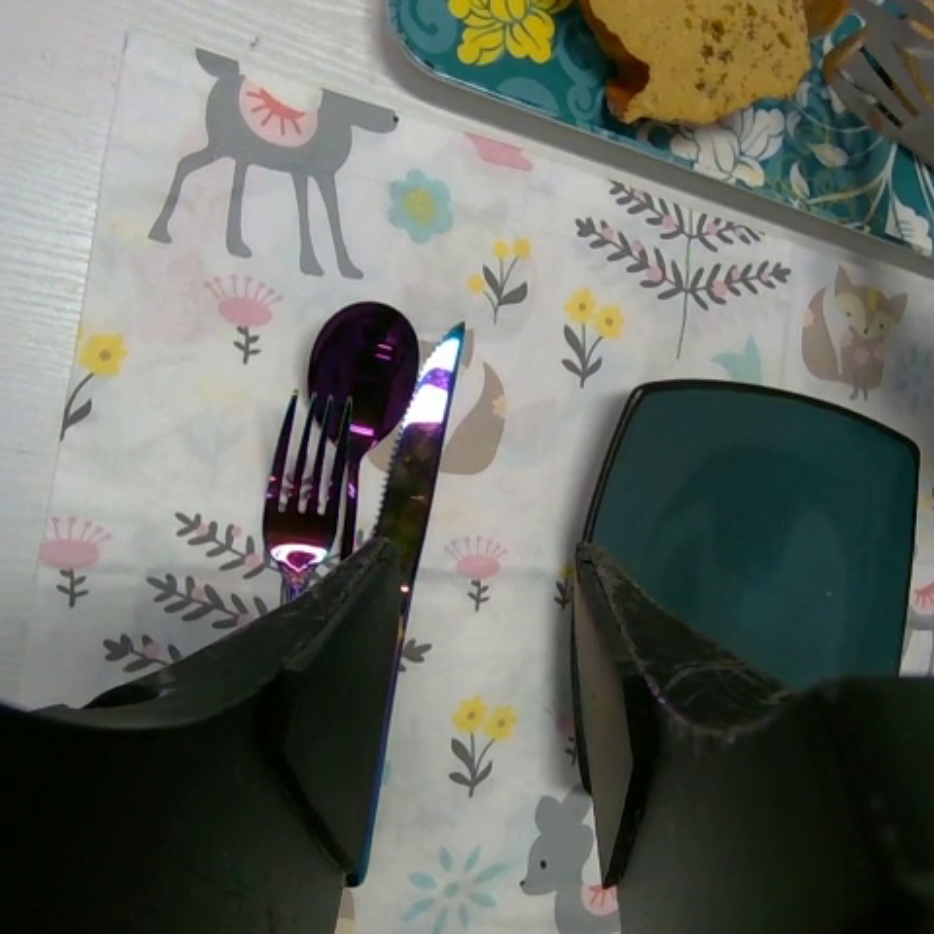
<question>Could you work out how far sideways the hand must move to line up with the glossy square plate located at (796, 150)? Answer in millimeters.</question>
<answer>Right by 138 millimeters</answer>
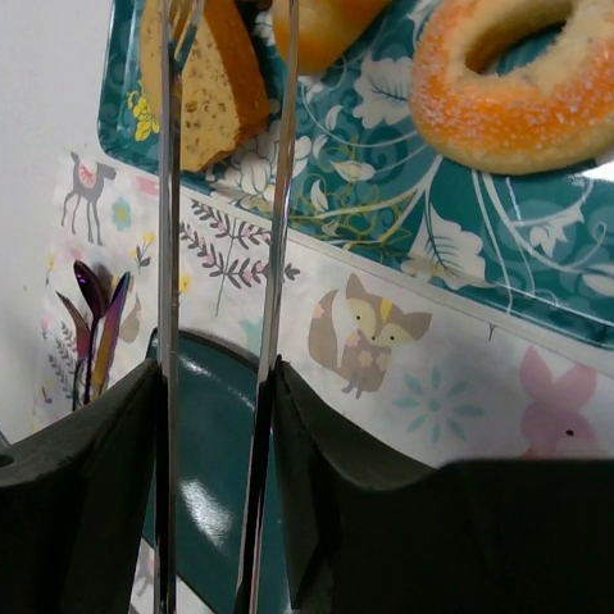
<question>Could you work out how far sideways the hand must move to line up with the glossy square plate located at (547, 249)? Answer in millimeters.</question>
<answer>Right by 134 millimeters</answer>
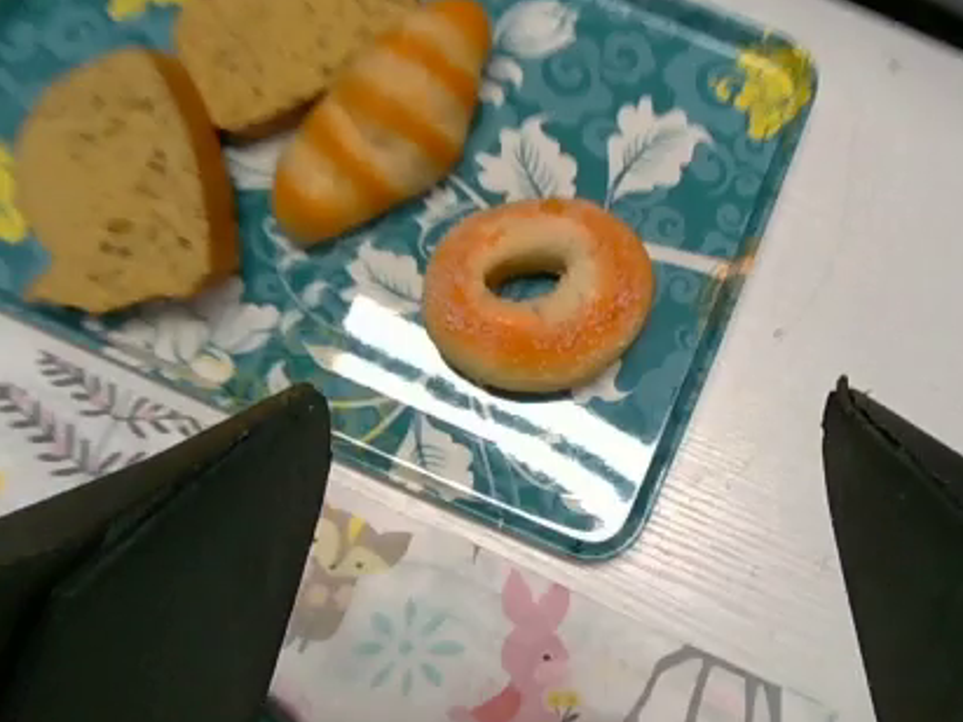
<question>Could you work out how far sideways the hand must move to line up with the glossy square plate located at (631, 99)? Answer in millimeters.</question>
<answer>Right by 12 millimeters</answer>
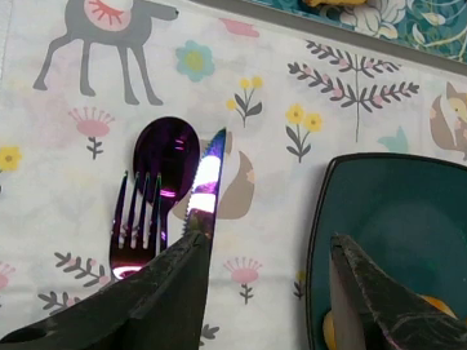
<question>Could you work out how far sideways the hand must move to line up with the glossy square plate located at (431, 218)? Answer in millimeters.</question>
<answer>Right by 113 millimeters</answer>
